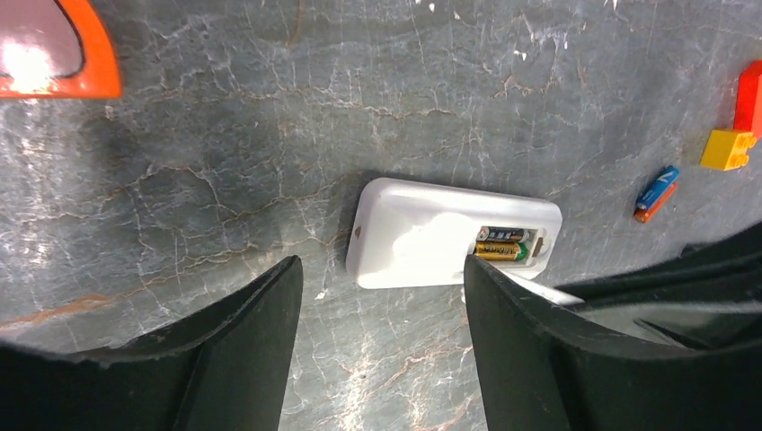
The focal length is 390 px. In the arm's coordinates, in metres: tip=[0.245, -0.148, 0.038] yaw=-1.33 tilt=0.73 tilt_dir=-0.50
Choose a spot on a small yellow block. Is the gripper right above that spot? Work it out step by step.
Small yellow block: pixel (723, 157)
Where the gripper would land: (363, 250)
Error right in the image ≈ 0.344 m
Error up in the image ≈ -0.001 m
Image right, in the arm's axes = (cos(yaw), sin(yaw)) = (cos(-1.33), sin(-1.33)) = (0.238, -0.971)
Image up, in the arm's axes = (-sin(yaw), cos(yaw)) = (0.971, 0.238)
Move = error right · image right + error up · image up = 0.344 · (0.238, -0.971) + (-0.001) · (0.971, 0.238) = (0.081, -0.334) m
Goal = tip + move = (0.245, -0.148) + (0.081, -0.334) = (0.326, -0.482) m
Length of the move = √(0.081² + (-0.334)²) = 0.344 m
Lined up (within 0.02 m)? 0.344 ≥ 0.02, so no
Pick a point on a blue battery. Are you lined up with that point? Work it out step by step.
Blue battery: pixel (670, 172)
Where the gripper would land: (363, 250)
Error right in the image ≈ 0.277 m
Error up in the image ≈ -0.006 m (measured in the arm's xy plane; from this camera angle, the point appears above the landing spot)
Image right, in the arm's axes = (cos(yaw), sin(yaw)) = (cos(-1.33), sin(-1.33)) = (0.238, -0.971)
Image up, in the arm's axes = (-sin(yaw), cos(yaw)) = (0.971, 0.238)
Move = error right · image right + error up · image up = 0.277 · (0.238, -0.971) + (-0.006) · (0.971, 0.238) = (0.060, -0.270) m
Goal = tip + move = (0.245, -0.148) + (0.060, -0.270) = (0.305, -0.418) m
Length of the move = √(0.060² + (-0.270)²) = 0.277 m
Lined up (within 0.02 m)? 0.277 ≥ 0.02, so no
